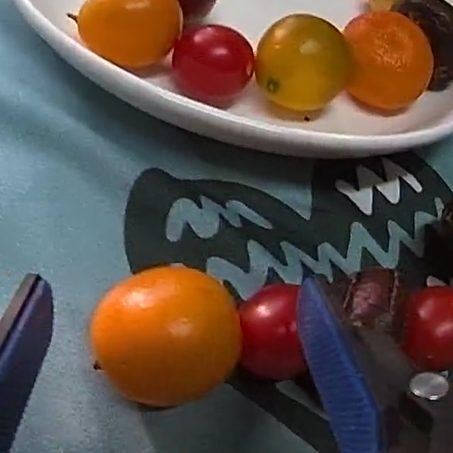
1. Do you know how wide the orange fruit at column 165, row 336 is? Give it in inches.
About 1.5 inches.
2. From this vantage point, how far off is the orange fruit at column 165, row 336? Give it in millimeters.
Estimated at 121 millimeters.
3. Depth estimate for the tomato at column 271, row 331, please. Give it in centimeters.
The depth is 13.4 centimeters.
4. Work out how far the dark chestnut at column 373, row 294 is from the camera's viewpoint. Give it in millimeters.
Depth: 134 millimeters.
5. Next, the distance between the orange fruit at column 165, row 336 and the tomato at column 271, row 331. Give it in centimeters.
Straight line: 3.2 centimeters.
